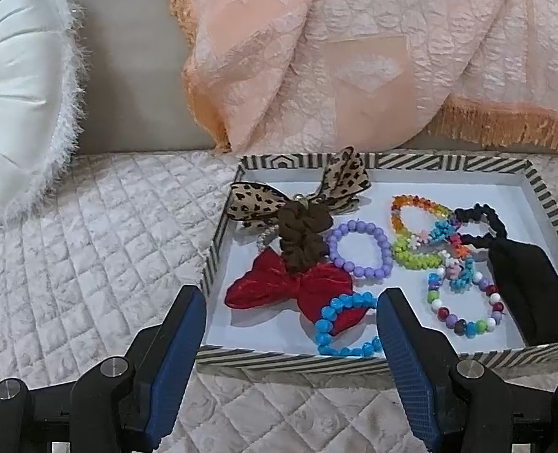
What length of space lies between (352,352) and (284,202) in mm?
161

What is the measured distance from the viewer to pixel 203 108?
1.435ft

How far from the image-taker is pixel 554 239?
0.302 metres

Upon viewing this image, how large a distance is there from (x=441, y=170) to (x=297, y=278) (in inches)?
8.26

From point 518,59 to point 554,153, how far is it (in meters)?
0.162

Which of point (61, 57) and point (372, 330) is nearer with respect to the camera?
point (372, 330)

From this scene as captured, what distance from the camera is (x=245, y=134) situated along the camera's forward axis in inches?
18.12

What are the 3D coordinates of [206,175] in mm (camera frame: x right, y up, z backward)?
(-90, 63, -461)

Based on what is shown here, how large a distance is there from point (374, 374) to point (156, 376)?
0.714 feet

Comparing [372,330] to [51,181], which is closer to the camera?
[372,330]

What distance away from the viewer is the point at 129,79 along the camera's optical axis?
0.489m

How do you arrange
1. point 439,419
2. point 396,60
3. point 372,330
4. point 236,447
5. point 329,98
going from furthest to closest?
point 329,98 → point 396,60 → point 372,330 → point 236,447 → point 439,419

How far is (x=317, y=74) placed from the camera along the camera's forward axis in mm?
418

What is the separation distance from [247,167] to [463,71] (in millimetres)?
266

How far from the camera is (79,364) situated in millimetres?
283

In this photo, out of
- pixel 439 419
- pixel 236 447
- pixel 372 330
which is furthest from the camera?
pixel 372 330

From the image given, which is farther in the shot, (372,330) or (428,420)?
(372,330)

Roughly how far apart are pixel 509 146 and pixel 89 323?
0.528 m

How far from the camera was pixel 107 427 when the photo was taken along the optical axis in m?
0.060

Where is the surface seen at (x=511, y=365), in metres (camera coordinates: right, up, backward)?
(0.175, -0.108, -0.234)

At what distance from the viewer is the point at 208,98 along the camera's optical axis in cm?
43.1

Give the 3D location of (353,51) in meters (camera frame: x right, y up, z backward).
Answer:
(0.083, 0.196, -0.388)

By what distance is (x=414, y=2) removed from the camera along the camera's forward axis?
341 mm
